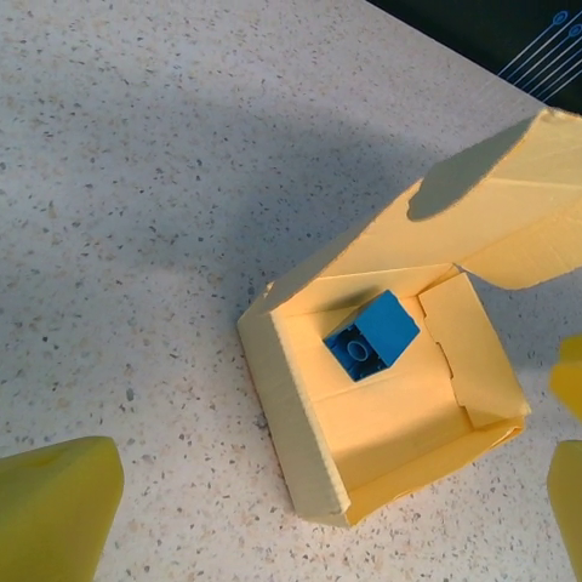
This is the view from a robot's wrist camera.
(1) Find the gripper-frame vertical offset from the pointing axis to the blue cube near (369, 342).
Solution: Move the gripper 6.9 cm down.
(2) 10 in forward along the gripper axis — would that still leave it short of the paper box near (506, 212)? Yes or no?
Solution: no
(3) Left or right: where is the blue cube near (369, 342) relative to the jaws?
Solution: Should be right.
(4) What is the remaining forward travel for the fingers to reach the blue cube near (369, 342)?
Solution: About 14.9 cm along the axis.
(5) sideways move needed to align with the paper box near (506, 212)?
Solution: Close to 7.9 cm to the right.
